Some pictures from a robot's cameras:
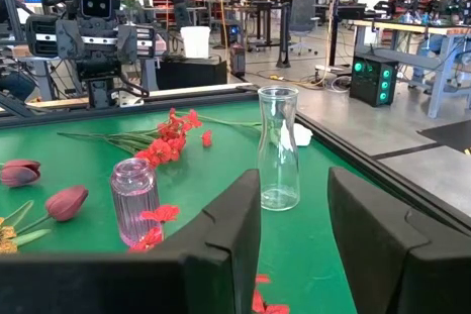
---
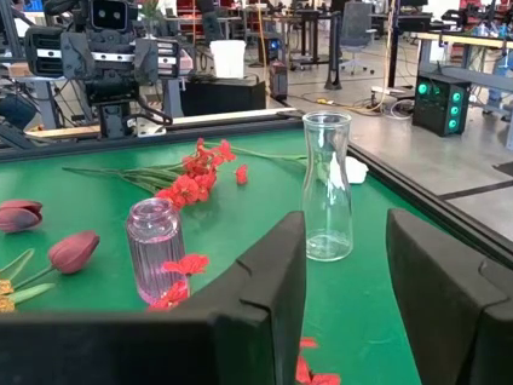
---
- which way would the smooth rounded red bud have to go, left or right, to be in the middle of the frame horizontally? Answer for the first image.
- right
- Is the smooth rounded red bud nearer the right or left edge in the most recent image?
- left
